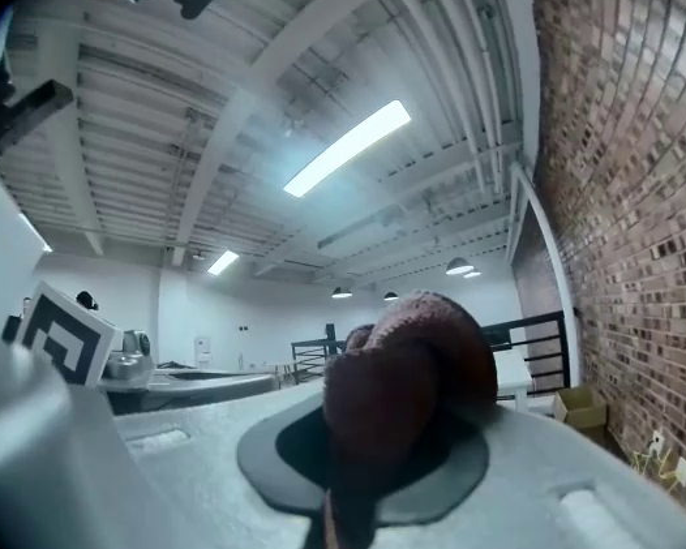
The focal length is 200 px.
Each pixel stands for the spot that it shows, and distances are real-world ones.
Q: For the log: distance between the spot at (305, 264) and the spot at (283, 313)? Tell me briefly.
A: I get 1.50 meters.
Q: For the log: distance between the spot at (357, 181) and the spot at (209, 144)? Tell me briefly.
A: I get 1.74 meters.
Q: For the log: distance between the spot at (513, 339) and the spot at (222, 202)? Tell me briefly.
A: I get 8.42 meters.
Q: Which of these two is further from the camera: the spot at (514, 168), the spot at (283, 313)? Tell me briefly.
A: That would be the spot at (283, 313).
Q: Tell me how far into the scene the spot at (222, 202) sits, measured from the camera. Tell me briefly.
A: Maybe 2.58 meters.
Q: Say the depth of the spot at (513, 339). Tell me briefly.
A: Roughly 4.98 meters from the viewpoint.
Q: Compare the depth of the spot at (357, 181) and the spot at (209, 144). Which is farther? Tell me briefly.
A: Farther: the spot at (357, 181)
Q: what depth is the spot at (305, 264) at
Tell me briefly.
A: It's 5.53 meters away.
